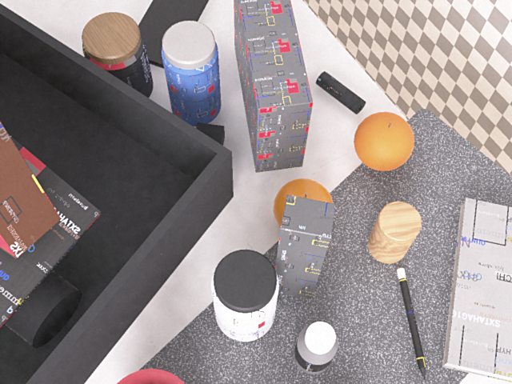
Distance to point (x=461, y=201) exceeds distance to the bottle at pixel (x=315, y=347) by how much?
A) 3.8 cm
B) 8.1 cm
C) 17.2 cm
C) 17.2 cm

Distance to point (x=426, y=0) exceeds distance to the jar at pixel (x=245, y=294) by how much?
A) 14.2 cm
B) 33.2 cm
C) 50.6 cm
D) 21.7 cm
C) 50.6 cm

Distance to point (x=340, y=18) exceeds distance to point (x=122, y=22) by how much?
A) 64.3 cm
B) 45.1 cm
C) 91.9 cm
A) 64.3 cm

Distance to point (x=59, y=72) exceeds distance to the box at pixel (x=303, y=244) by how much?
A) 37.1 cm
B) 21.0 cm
B) 21.0 cm

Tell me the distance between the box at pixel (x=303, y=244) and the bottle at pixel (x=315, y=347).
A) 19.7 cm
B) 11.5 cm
B) 11.5 cm

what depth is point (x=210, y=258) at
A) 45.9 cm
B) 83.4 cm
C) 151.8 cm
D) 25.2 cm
B) 83.4 cm

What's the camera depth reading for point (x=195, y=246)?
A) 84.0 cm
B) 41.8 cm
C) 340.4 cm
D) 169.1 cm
A) 84.0 cm

